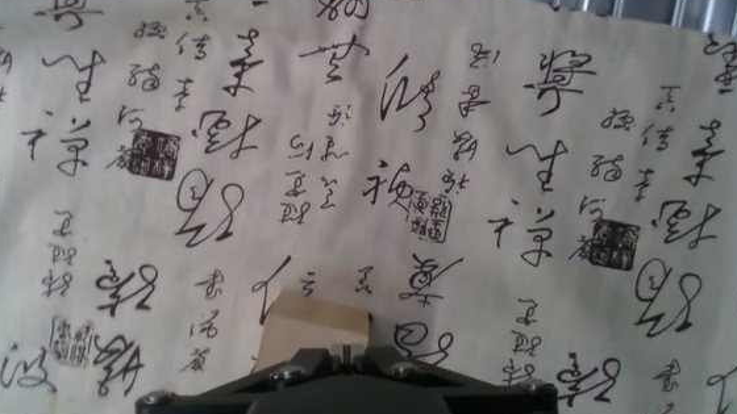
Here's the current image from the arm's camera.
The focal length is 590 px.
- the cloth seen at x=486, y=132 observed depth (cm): 38
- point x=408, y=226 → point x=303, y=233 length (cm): 7
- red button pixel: not in the image
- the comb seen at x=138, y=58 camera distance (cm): no comb in this image
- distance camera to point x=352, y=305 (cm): 39
